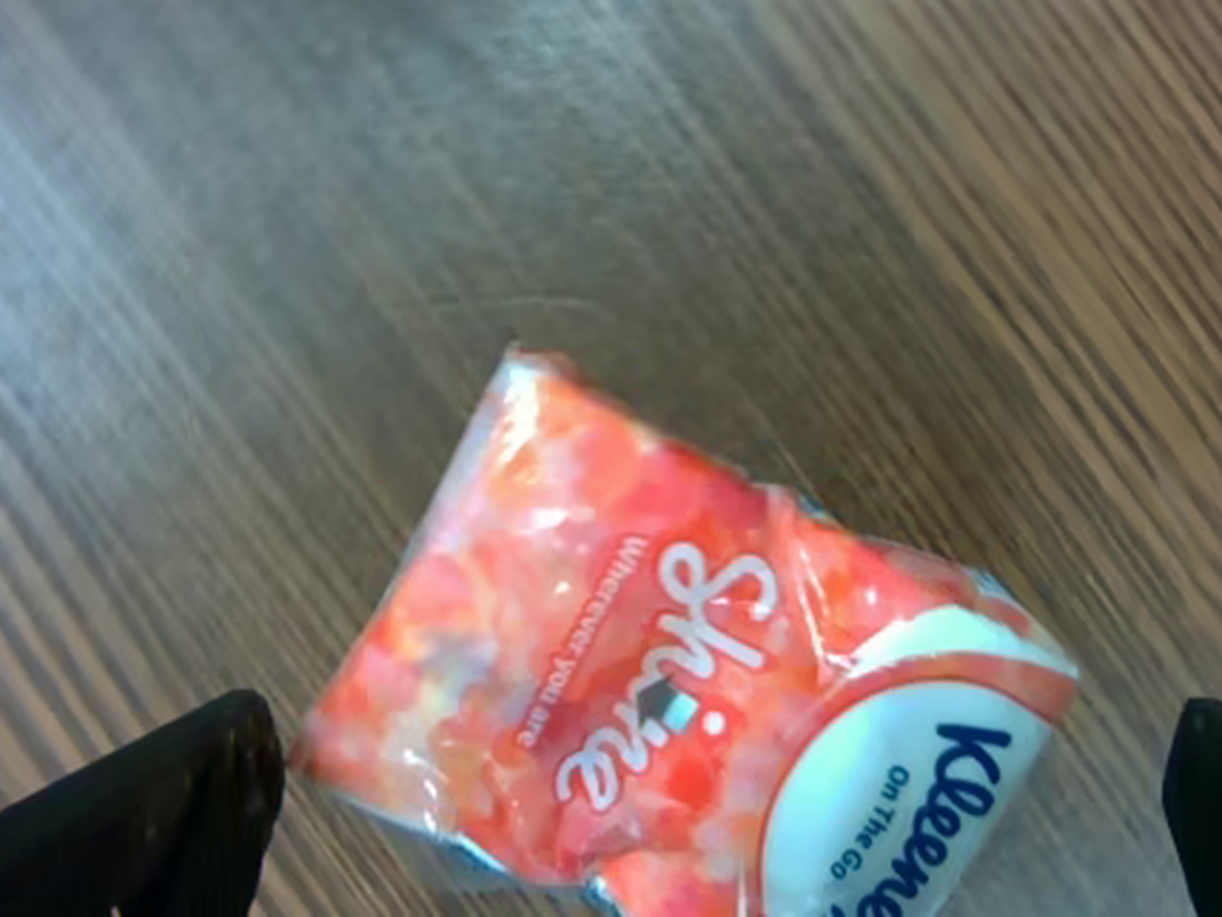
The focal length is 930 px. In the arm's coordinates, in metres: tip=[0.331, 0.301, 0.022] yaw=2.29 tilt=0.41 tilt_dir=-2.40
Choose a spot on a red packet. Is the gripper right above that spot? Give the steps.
Red packet: at (705, 704)
Going straight down, the gripper lands at: (721, 741)
Error right in the picture ~ -0.002 m
Error up in the picture ~ 0.006 m
Picture right, in the arm's axes = (cos(yaw), sin(yaw)) = (cos(2.29), sin(2.29)) = (-0.659, 0.752)
Picture up, in the arm's axes = (-sin(yaw), cos(yaw)) = (-0.752, -0.659)
Move = error right * picture right + error up * picture up = -0.002 * (-0.659, 0.752) + 0.006 * (-0.752, -0.659) = (-0.003, -0.005) m
New position = tip + move = (0.331, 0.301) + (-0.003, -0.005) = (0.328, 0.296) m
Length of the move = sqrt((-0.003)**2 + (-0.005)**2) = 0.006 m
Lined up (within 0.02 m)? 0.006 < 0.02, so yes
